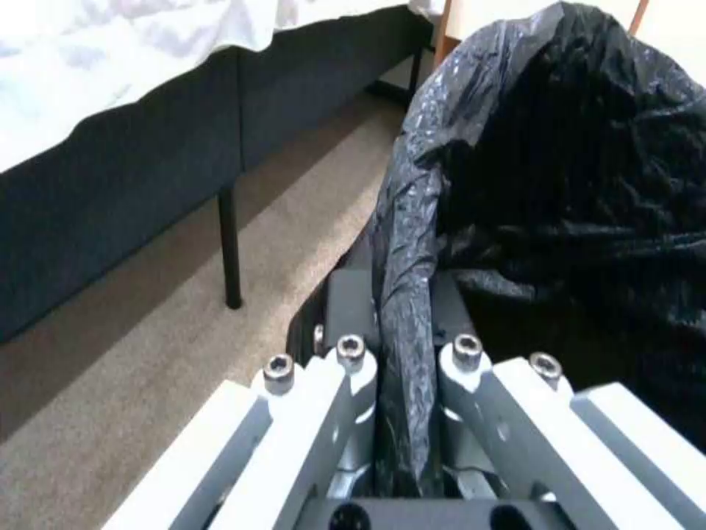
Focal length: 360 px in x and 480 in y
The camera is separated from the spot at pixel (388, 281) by 107 millimetres.
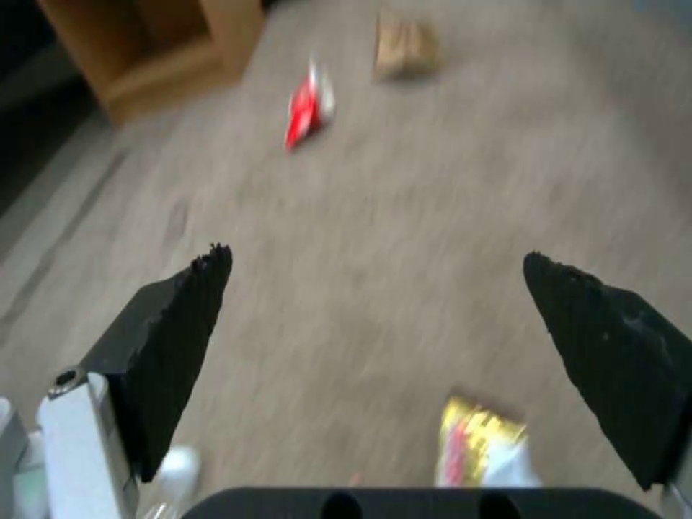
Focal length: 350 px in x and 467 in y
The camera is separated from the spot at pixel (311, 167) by 585 millimetres.
